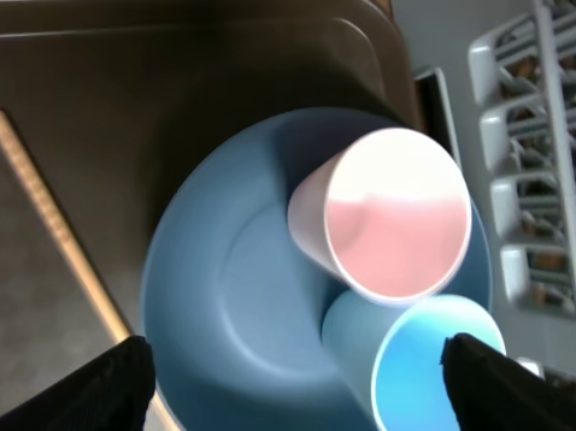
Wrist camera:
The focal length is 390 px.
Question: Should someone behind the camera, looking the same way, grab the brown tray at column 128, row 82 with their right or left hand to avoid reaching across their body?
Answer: left

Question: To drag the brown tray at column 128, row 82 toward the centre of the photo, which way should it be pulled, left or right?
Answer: right

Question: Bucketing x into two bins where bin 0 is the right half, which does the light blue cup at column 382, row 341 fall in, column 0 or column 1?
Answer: column 0

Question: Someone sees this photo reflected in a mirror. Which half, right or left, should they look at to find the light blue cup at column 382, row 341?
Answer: left

